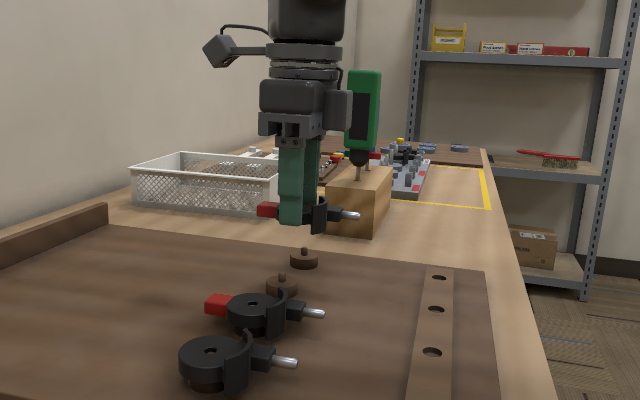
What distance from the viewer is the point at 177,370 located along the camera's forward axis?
1.267 feet

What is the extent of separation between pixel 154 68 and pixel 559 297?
7.186 feet

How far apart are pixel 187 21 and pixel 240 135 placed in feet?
1.324

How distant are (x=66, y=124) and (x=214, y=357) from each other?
60.1cm

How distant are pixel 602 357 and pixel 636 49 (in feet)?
4.932

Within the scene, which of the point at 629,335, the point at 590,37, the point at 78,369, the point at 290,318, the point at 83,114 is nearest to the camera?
the point at 78,369

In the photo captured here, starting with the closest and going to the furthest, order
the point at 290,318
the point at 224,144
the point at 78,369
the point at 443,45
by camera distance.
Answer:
1. the point at 78,369
2. the point at 290,318
3. the point at 224,144
4. the point at 443,45

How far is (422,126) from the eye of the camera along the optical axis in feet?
9.476

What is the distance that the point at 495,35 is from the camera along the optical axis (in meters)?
2.694

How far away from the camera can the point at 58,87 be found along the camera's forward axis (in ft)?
2.605

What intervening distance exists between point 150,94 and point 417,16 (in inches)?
65.20

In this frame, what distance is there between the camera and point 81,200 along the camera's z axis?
2.853 feet

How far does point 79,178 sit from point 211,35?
0.545 meters

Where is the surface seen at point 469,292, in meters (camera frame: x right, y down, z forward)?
(0.154, 0.095, 0.547)

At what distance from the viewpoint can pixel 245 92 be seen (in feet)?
4.872

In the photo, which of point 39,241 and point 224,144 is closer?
point 39,241

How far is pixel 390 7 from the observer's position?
2.792 metres

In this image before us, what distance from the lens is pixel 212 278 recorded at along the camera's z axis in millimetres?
553

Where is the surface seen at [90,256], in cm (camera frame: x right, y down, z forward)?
(-25.9, 6.4, 59.9)

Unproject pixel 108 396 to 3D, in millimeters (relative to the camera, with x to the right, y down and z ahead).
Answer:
(-141, 131, 353)

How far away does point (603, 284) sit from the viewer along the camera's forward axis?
2.691 metres

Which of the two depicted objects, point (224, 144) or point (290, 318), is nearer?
point (290, 318)

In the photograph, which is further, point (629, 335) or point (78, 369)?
point (629, 335)
